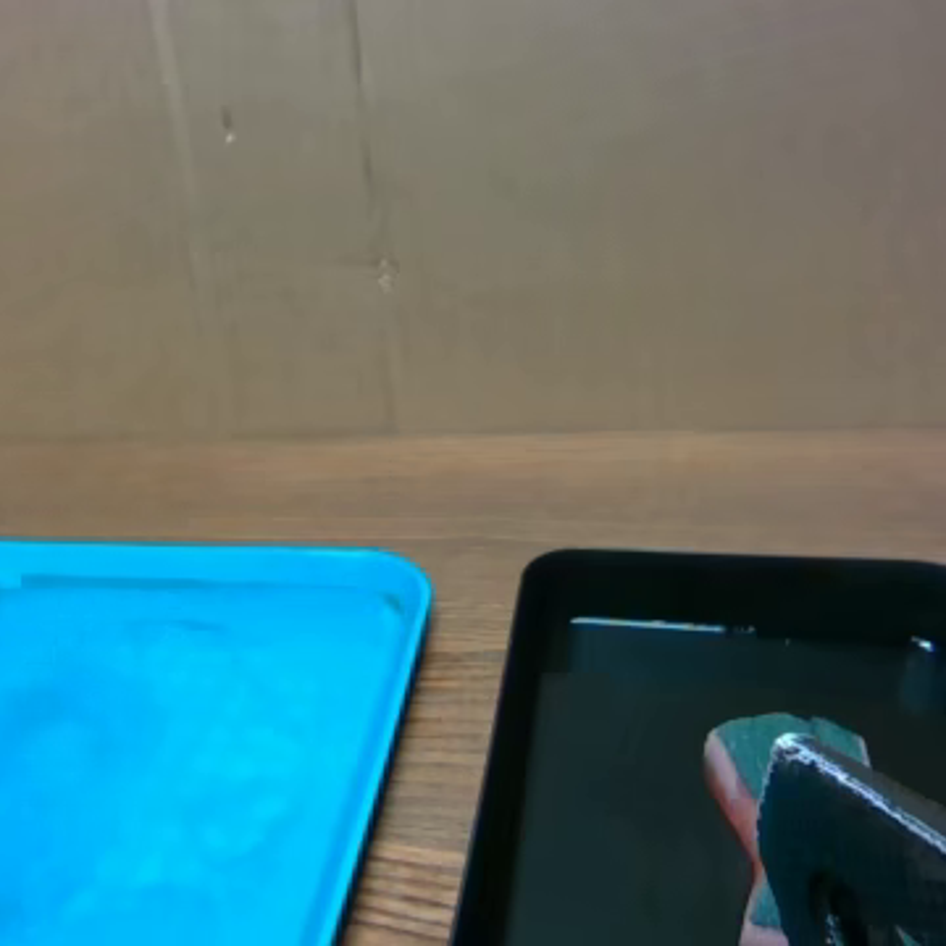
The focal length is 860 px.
What's the sideways correction so the jaws line up with the blue plate located at (156, 687)? -> left by 9.5 cm
The blue plate located at (156, 687): still ahead of the fingertips after they advance 40 cm in the direction they face? -> no
